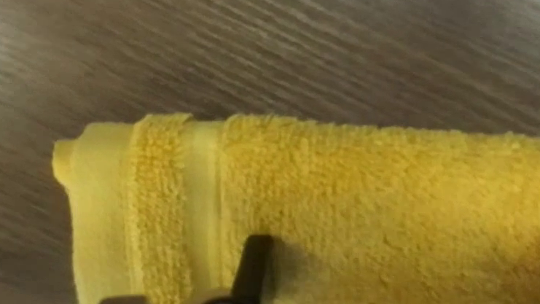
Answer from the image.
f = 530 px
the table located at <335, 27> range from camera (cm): 16
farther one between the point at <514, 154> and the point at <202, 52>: point at <202, 52>
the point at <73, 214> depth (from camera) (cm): 16
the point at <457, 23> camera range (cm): 16
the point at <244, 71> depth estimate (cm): 17
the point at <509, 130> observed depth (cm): 16
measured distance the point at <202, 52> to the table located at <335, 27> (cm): 4
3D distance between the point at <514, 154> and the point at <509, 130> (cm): 2
